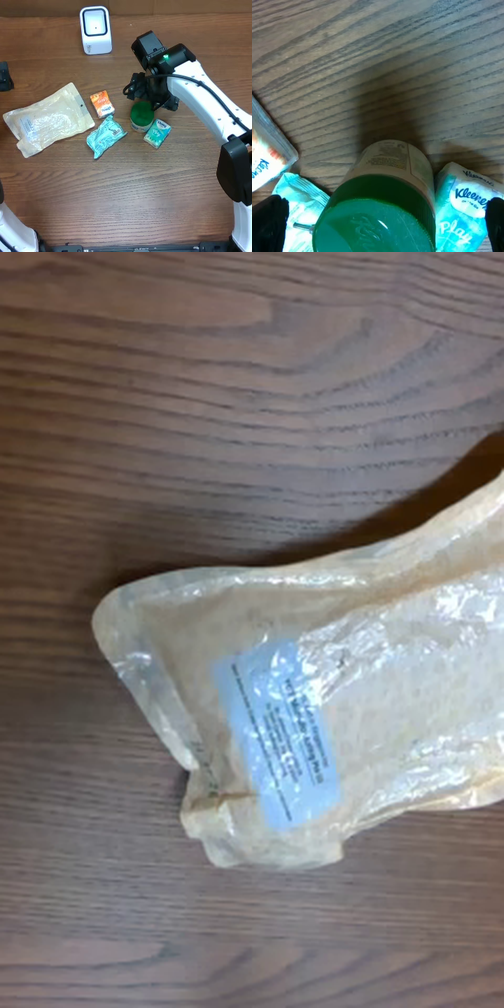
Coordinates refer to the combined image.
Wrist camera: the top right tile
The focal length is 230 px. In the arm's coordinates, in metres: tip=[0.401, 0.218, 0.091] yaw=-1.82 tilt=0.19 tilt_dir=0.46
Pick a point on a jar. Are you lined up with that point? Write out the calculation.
Jar: pixel (379, 209)
Going straight down, the gripper lands at: (396, 184)
Gap right in the picture: about -0.006 m
Gap up in the picture: about -0.007 m
Picture right, in the arm's axes = (cos(yaw), sin(yaw)) = (cos(-1.82), sin(-1.82)) = (-0.247, -0.969)
Picture up, in the arm's axes = (-sin(yaw), cos(yaw)) = (0.969, -0.247)
Move = gap right * picture right + gap up * picture up = -0.006 * (-0.247, -0.969) + (-0.007) * (0.969, -0.247) = (-0.005, 0.008) m
Target = tip + move = (0.401, 0.218) + (-0.005, 0.008) = (0.396, 0.226) m
Distance to move = sqrt((-0.005)^2 + 0.008^2) = 0.009 m
Lined up (within 0.02 m)? 0.009 < 0.02, so yes
